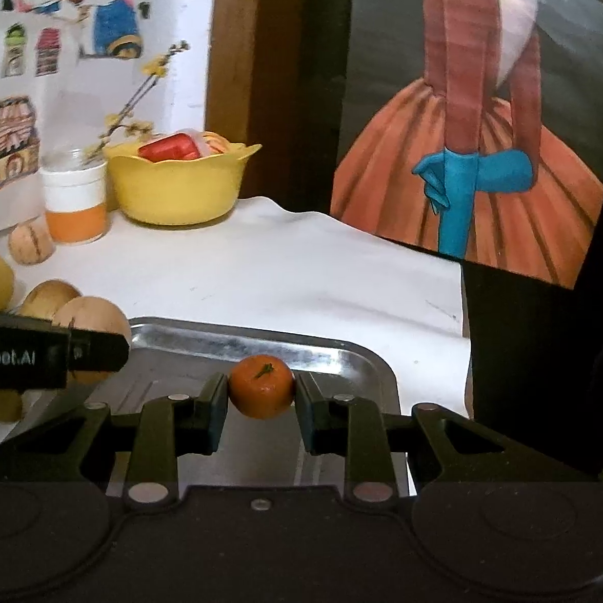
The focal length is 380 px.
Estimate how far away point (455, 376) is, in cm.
25.5
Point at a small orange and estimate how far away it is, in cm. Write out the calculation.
Location: (261, 385)
Endpoints: (261, 354), (261, 419)
Span in the image = 419 − 354 = 65 px
Actual span ≈ 2.5 cm
Distance from the camera = focal length × actual span ÷ span in the image = 380 × 2.5 ÷ 65 = 14.6 cm
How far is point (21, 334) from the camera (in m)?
0.093
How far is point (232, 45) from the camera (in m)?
0.508
